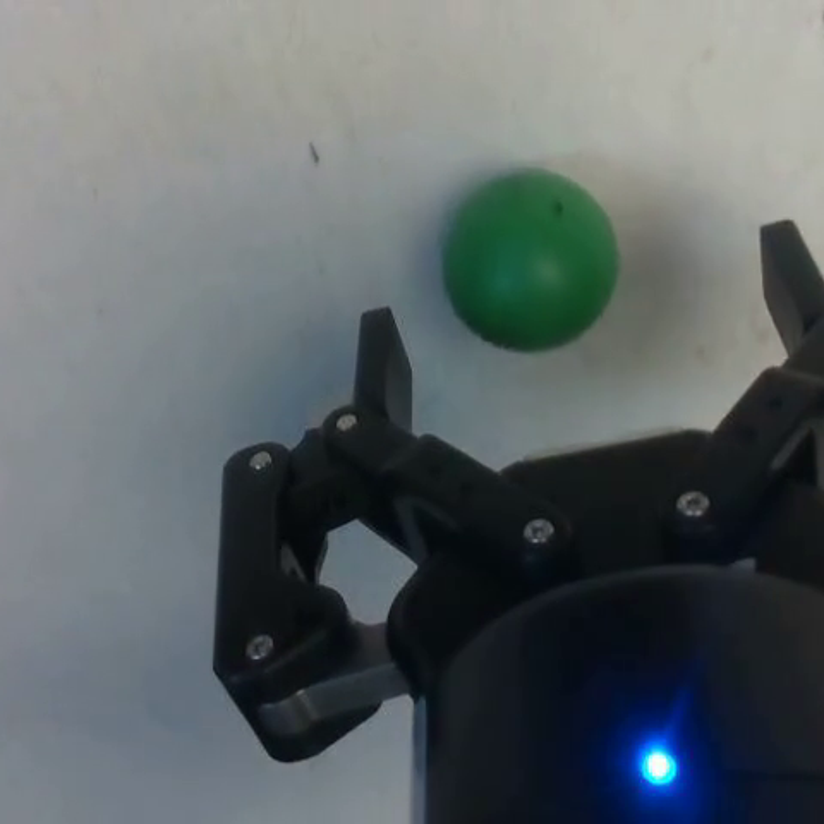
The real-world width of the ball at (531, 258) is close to 43 mm.
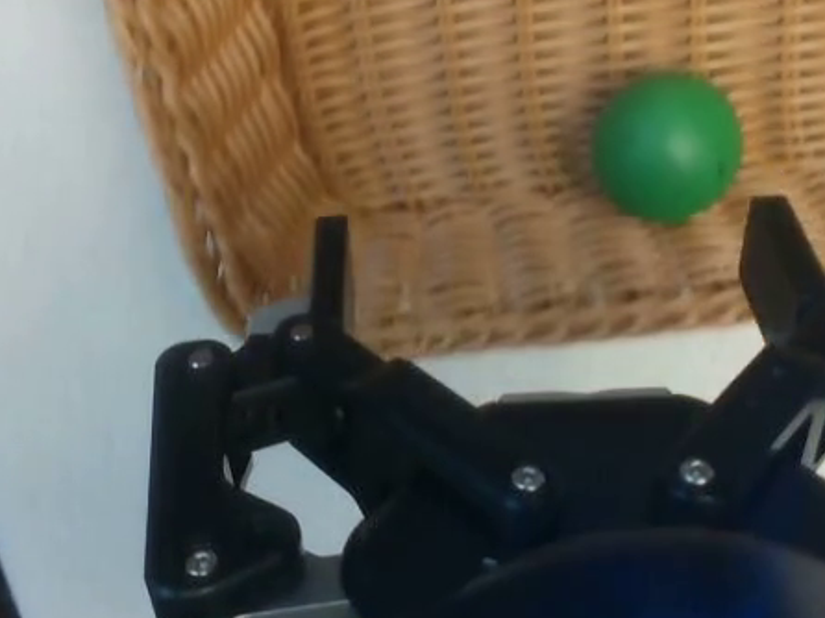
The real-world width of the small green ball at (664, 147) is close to 46 mm.
